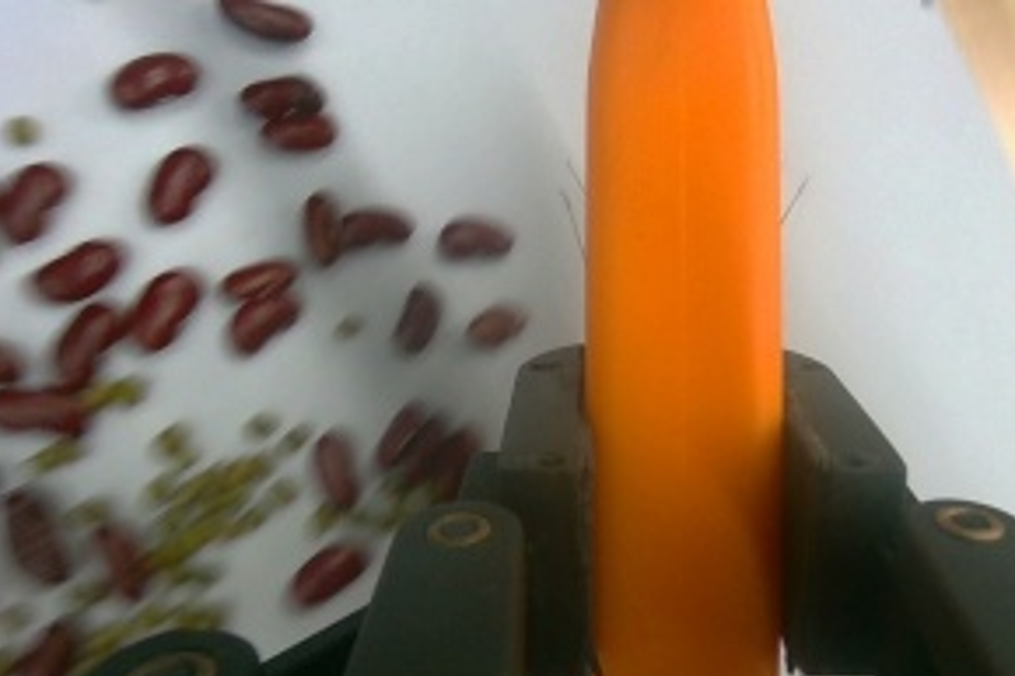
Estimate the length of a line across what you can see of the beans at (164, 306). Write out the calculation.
True size ~ 1.5 cm
Endpoints: (141, 341), (186, 274)
Size in the image = sqrt((186 - 141)**2 + (341 - 274)**2) = 81 px
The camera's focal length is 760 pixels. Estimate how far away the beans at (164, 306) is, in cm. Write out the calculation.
Distance = focal length * true size / size in the image = 760 * 1.5 / 81 = 14.1 cm
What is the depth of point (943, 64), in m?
0.244
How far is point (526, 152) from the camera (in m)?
0.176
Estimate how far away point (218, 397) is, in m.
0.144
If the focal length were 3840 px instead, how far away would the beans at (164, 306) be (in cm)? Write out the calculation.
Distance = focal length * true size / size in the image = 3840 * 1.5 / 81 = 71.1 cm
